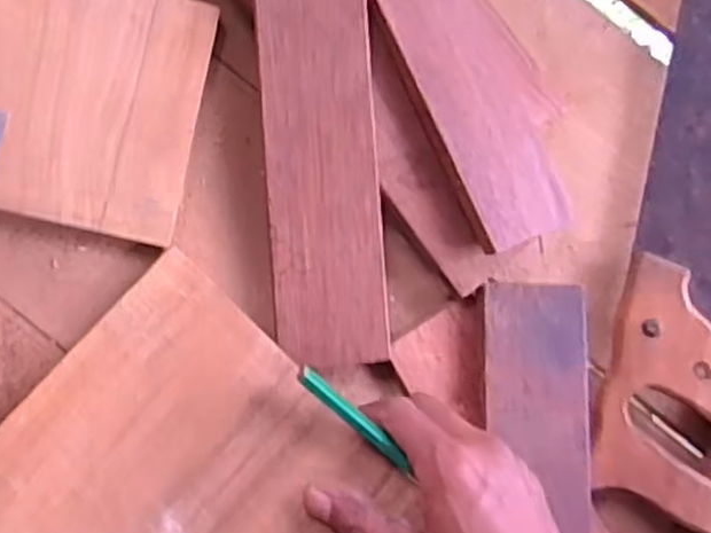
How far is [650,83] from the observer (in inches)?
21.39

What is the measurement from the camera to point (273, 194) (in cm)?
45.5

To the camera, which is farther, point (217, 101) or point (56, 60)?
point (217, 101)

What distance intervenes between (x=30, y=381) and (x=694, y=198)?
41.7 centimetres

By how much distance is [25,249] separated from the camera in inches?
17.15

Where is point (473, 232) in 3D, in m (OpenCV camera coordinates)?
(0.066, -0.022, 0.483)

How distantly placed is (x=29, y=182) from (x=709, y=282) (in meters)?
0.412

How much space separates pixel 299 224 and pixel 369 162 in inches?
2.12

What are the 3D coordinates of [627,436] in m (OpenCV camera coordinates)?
(0.155, 0.095, 0.522)

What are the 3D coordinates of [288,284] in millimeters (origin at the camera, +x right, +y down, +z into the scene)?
(-40, 10, 465)

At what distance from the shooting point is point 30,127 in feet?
1.371

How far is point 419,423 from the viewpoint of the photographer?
0.435m

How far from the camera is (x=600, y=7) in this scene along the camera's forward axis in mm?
544

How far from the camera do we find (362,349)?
47.6cm

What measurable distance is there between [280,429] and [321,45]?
21.5cm

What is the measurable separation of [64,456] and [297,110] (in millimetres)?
230

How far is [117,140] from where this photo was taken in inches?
17.07

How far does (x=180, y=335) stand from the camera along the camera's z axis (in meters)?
0.445

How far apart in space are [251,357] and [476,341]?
0.138 m
